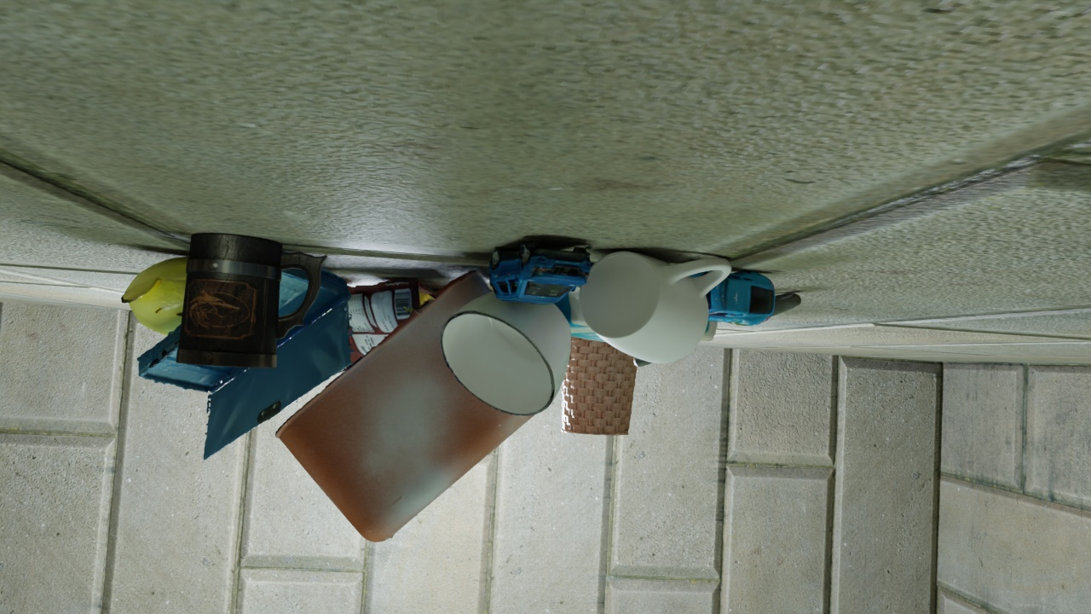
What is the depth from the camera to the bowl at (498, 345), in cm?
69.4
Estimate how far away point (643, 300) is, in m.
0.573
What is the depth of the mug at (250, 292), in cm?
67.6
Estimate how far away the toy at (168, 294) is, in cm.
85.6
